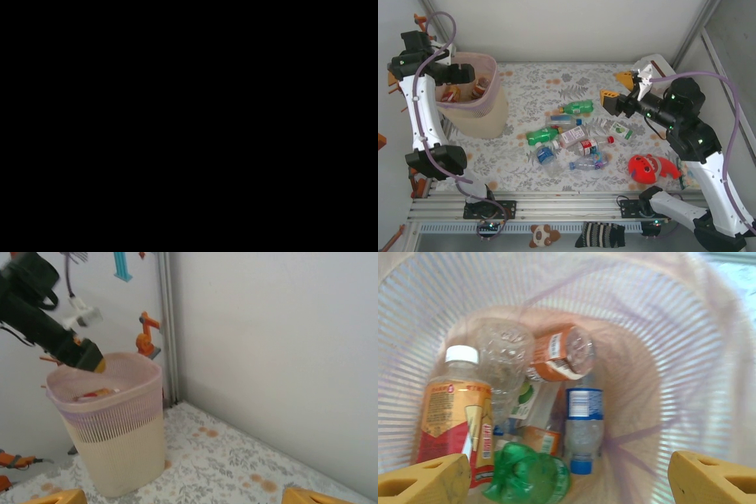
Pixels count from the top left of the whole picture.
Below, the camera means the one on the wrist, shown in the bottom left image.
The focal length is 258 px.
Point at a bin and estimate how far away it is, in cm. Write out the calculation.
Position in the image: (114, 429)
Endpoints: (73, 441), (161, 393)
Span in the image = sqrt((161 - 73)^2 + (441 - 393)^2) = 100 px
True span ≈ 22.1 cm
Distance = focal length * true span / span in the image = 258 * 22.1 / 100 = 57.0 cm
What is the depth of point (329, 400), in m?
0.641
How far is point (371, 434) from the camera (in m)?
0.596
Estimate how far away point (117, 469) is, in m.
0.606
